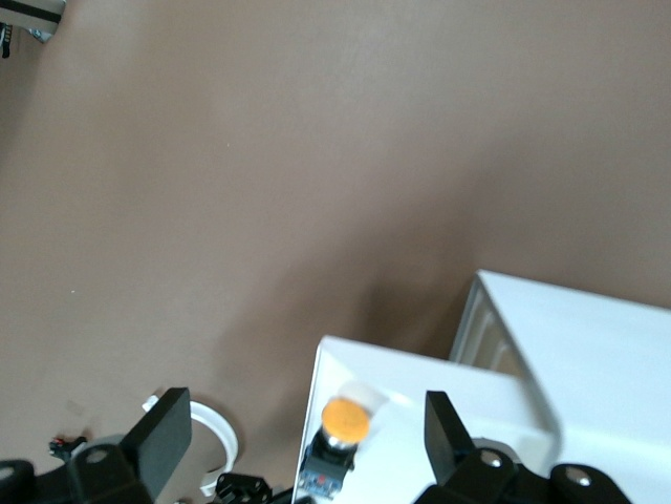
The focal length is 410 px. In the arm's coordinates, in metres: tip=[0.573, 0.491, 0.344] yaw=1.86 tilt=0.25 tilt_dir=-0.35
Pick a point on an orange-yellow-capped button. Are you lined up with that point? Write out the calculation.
Orange-yellow-capped button: at (346, 422)
Going straight down, the gripper lands at: (368, 214)
Gap right in the image: about 0.001 m
Gap up in the image: about -0.107 m
Image right, in the arm's axes = (cos(yaw), sin(yaw)) = (cos(1.86), sin(1.86)) = (-0.285, 0.958)
Image up, in the arm's axes = (-sin(yaw), cos(yaw)) = (-0.958, -0.285)
Move = gap right * image right + gap up * image up = 0.001 * (-0.285, 0.958) + (-0.107) * (-0.958, -0.285) = (0.102, 0.031) m
New position = tip + move = (0.573, 0.491) + (0.102, 0.031) = (0.675, 0.522) m
Length of the move = sqrt(0.102^2 + 0.031^2) = 0.107 m
Lined up (within 0.02 m)? 0.107 >= 0.02, so no
